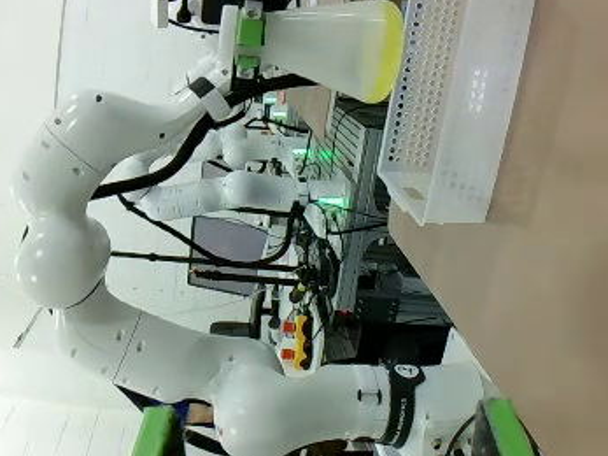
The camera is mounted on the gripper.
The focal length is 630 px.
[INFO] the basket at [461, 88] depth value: 0.603 m
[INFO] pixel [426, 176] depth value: 0.802 m
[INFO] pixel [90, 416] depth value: 3.452 m
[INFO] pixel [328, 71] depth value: 0.613 m
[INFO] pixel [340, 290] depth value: 2.054 m
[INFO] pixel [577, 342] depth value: 0.473 m
